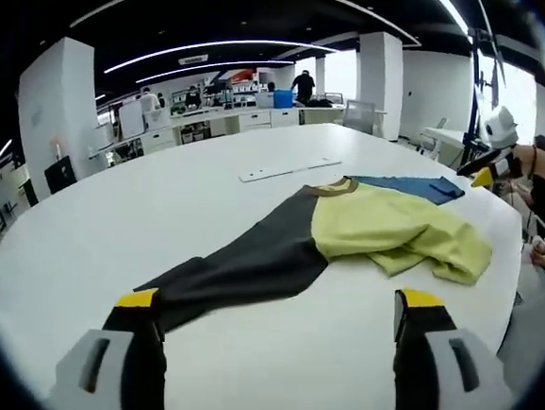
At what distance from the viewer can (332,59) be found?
486.0cm

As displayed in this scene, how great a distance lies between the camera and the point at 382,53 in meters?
2.79

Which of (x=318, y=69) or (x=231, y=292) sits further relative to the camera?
(x=318, y=69)

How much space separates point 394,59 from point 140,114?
15.889 ft

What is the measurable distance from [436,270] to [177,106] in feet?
19.03

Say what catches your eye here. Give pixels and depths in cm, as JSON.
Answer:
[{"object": "blue bin", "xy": [282, 98], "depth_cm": 246.0}, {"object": "broad white oval worktop", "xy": [202, 205], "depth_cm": 39.1}]

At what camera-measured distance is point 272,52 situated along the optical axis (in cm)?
560.0

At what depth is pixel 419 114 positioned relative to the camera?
3.51 meters

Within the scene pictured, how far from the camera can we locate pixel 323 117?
10.002 feet

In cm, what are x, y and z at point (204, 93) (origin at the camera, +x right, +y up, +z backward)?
(-207.5, 334.9, -509.4)

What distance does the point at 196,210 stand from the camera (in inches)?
14.80

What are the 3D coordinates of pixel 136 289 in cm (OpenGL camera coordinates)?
(-18.3, -11.1, -20.2)

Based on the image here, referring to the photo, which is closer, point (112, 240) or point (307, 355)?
point (307, 355)

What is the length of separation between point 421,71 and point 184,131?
6046 millimetres

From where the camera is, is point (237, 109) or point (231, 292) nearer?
point (231, 292)

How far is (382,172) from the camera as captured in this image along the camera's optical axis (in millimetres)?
493

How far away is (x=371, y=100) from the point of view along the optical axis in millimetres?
3626

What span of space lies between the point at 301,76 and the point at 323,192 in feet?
16.58
